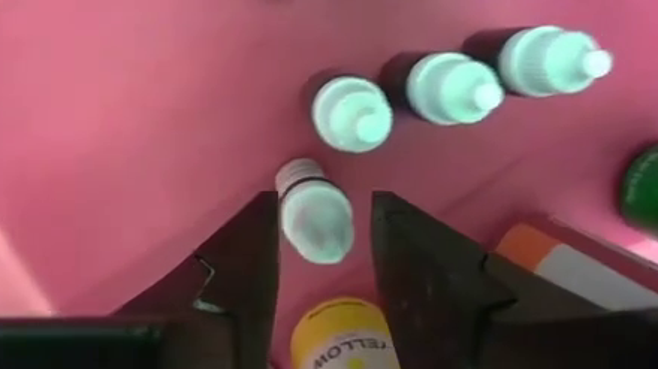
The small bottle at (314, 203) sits 0.5 cm from the gripper's fingertips.
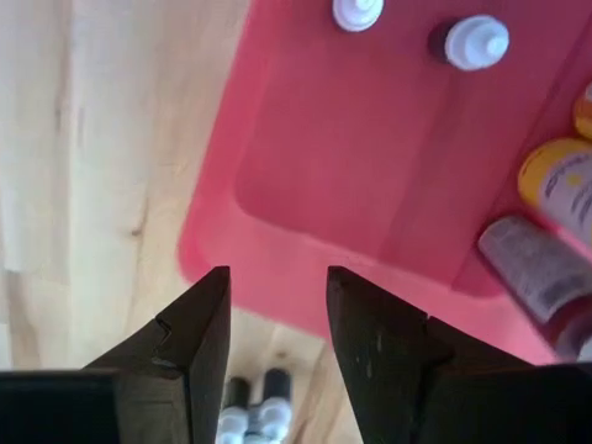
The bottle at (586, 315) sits 11.0 cm from the gripper's fingertips.
